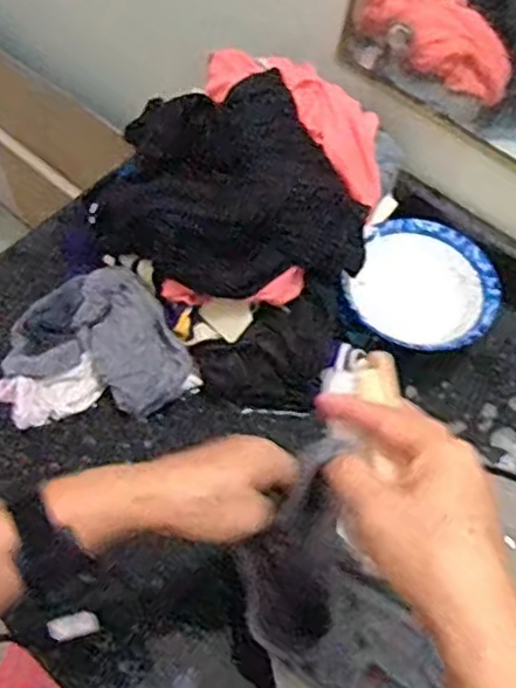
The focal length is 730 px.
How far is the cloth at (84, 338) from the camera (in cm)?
64.0
